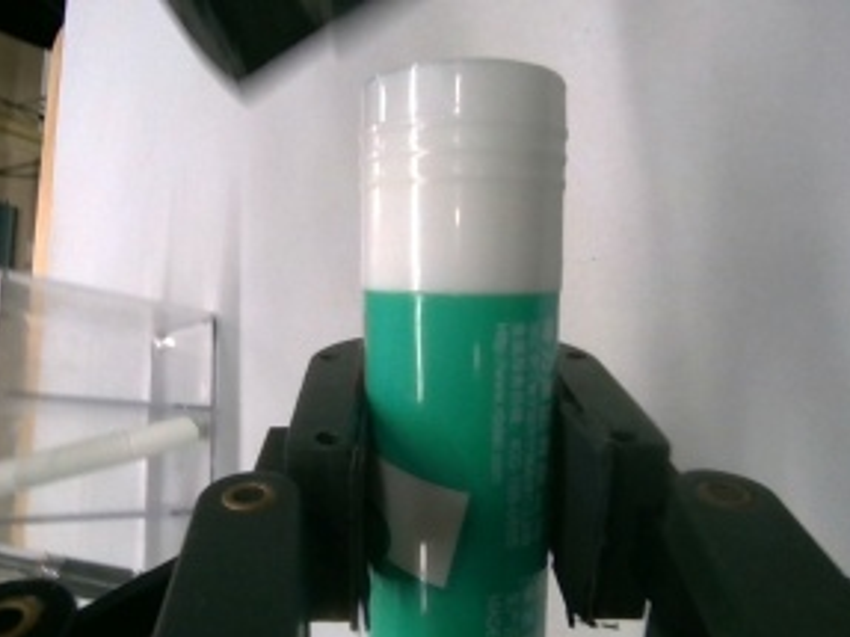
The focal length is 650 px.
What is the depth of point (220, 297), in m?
0.279
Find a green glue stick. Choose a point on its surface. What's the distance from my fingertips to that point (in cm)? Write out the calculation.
Where the fingertips would meet: pixel (434, 398), depth ≈ 11.4 cm
Green glue stick: pixel (463, 140), depth ≈ 7.4 cm
Ahead = object depth − fingertip depth = 7.4 − 11.4 = -4.0 cm
Right of the fingertips ≈ 0.0 cm
Down from the fingertips ≈ -3.2 cm
Straight-line distance = √(ahead² + right² + down²) = √((-4.0)² + 0.0² + (-3.2)²) = 5.1 cm
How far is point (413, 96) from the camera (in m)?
0.075
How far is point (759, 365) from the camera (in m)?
0.131
